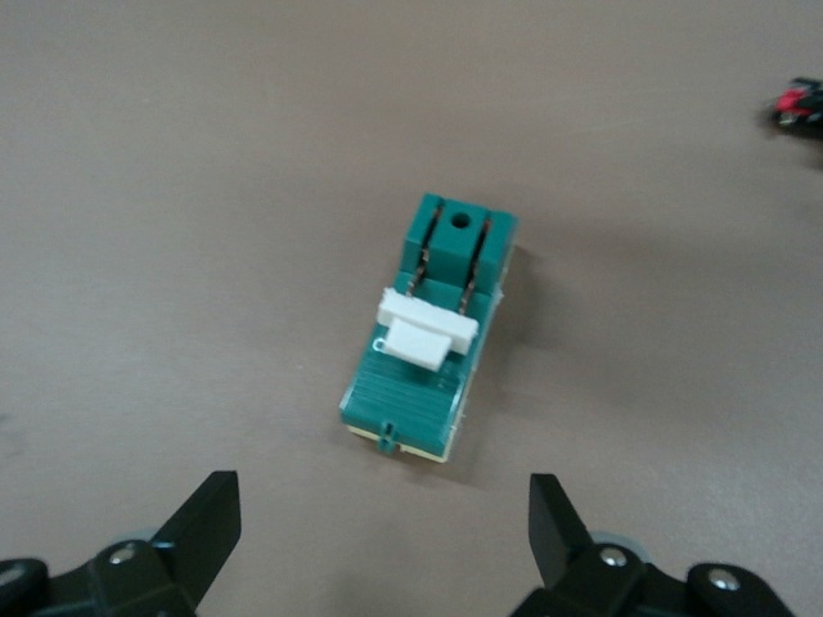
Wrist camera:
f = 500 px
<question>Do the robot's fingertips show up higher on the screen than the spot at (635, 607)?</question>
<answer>Yes.</answer>
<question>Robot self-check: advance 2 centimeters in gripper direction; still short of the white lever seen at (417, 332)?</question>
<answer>yes</answer>
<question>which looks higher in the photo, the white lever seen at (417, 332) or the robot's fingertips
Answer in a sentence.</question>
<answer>In the photo, the white lever seen at (417, 332) appears higher than the robot's fingertips.</answer>
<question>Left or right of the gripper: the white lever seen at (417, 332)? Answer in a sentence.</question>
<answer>From the hand's current position, the white lever seen at (417, 332) is to the right.</answer>
